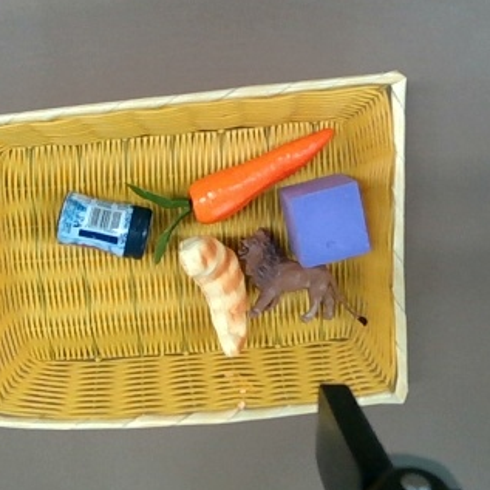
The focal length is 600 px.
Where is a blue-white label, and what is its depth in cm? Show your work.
Pixel: (96, 223)
Edge pixels: (61, 216), (127, 231)
Size in pixels = sqrt((127 - 61)^2 + (231 - 216)^2) = 68 px
True size: about 5.9 cm
Distance from the camera = focal length * true size / size in pixels = 600 * 5.9 / 68 = 52.1 cm
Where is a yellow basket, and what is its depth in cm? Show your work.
Pixel: (85, 339)
Edge pixels: (166, 98), (202, 422)
Size in pixels = sqrt((202 - 166)^2 + (422 - 98)^2) = 326 px
True size: about 28.5 cm
Distance from the camera = focal length * true size / size in pixels = 600 * 28.5 / 326 = 52.5 cm
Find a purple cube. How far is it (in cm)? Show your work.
Pixel: (323, 207)
Edge pixels: (316, 180), (334, 260)
Size in pixels = sqrt((334 - 316)^2 + (260 - 180)^2) = 82 px
True size: about 6.9 cm
Distance from the camera = focal length * true size / size in pixels = 600 * 6.9 / 82 = 50.5 cm
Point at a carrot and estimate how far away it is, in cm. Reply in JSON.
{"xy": [226, 190], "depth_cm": 51.9}
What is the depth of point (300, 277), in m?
0.537
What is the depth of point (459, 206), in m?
0.555
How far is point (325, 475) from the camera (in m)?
0.138
